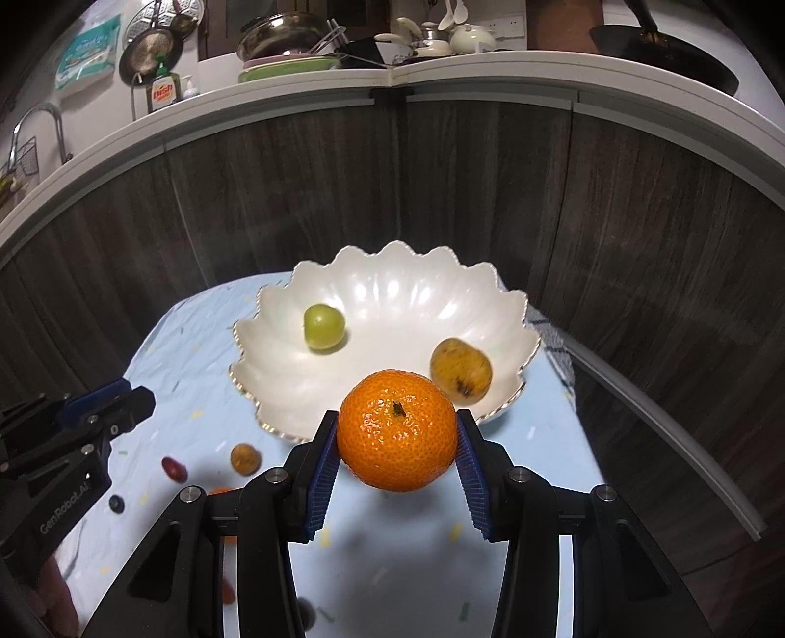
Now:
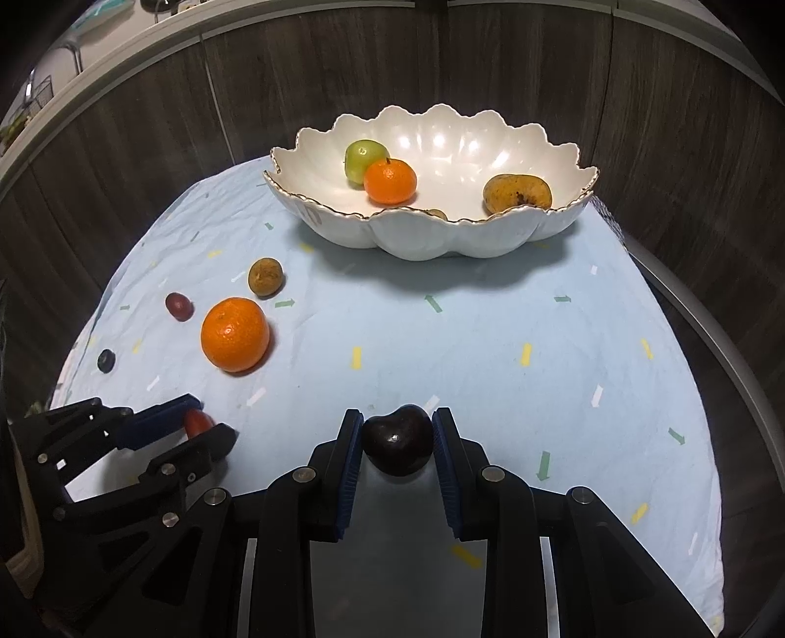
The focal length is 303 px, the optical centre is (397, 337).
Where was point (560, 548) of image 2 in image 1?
on the gripper
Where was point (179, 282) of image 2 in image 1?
[170, 440]
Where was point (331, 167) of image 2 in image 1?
[293, 328]
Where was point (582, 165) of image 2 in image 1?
[537, 280]
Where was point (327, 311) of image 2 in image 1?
hidden
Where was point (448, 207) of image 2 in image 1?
hidden
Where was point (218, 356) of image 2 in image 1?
hidden
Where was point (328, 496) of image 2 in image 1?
on the gripper
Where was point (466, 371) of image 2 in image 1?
[407, 548]
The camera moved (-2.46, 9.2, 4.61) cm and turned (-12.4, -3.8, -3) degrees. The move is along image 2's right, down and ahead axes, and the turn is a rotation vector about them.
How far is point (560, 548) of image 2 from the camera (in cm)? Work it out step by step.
Match in image 1: it moves with the camera, so can't triangulate
Estimated depth ≈ 5.4 cm
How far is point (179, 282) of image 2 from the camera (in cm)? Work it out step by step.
Match in image 1: (170, 440)
Lens distortion: too large to triangulate
Estimated depth ≈ 22.6 cm
